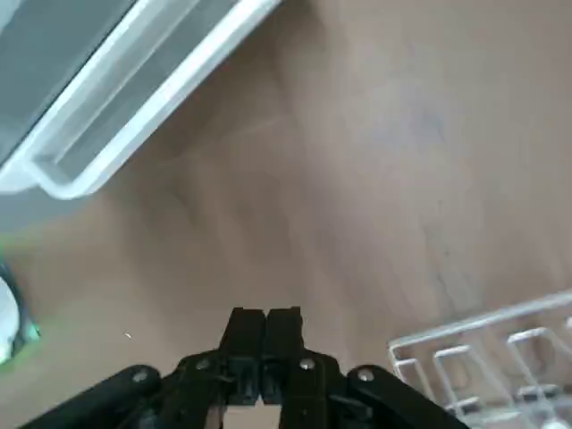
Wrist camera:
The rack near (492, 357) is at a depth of 42.0 centimeters.
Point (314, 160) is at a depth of 40.8 centimeters.
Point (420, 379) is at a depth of 43.9 centimeters.
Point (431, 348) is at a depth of 43.0 centimeters.
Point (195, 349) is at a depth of 49.1 centimeters.
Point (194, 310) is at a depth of 47.9 centimeters.
